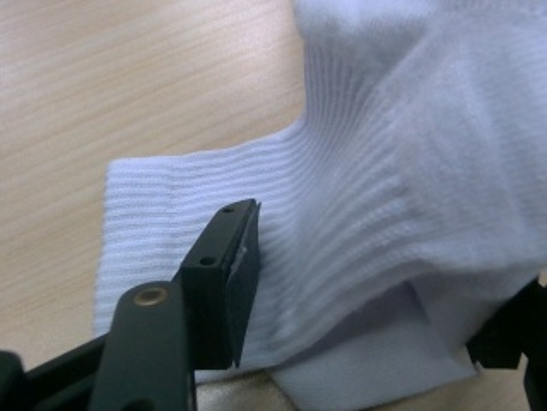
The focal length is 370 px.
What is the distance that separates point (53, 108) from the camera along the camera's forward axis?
0.516 ft

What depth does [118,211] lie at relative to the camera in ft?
0.346

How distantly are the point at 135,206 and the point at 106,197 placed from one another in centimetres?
1.0

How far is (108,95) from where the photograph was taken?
0.156 m

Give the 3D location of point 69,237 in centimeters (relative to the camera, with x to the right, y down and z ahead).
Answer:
(-6.7, 1.0, 12.9)

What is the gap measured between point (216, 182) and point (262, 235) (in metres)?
0.023

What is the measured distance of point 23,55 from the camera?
0.175 m

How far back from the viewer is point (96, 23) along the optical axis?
7.06 inches

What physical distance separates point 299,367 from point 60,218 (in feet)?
0.318

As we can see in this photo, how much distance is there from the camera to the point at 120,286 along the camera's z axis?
10.0 cm

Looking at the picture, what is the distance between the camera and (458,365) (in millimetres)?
80

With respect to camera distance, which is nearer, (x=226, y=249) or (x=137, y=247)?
(x=226, y=249)

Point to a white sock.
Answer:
(388, 197)

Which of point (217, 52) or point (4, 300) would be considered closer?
point (4, 300)

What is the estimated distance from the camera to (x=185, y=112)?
5.80 inches

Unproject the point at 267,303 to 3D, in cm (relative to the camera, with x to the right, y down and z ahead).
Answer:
(-0.1, 2.4, 9.1)

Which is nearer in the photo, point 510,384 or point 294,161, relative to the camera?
point 510,384

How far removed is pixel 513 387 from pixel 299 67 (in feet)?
0.425
